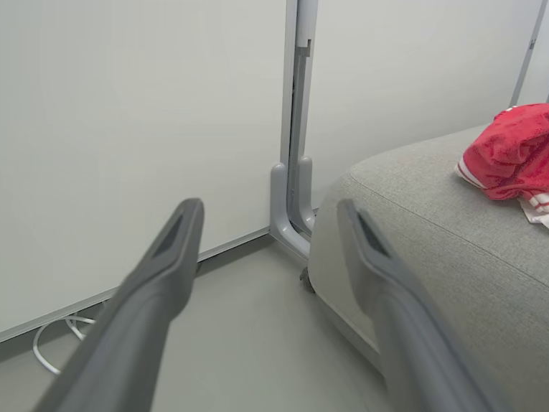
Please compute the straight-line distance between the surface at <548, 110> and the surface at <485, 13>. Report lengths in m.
Around 0.893 metres
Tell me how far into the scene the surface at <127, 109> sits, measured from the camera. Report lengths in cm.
Around 55.3 centimetres
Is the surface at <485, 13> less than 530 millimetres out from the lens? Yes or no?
No
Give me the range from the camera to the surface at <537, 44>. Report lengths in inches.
Around 45.8 inches
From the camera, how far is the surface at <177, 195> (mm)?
Around 675 millimetres
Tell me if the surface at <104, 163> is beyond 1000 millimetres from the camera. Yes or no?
No
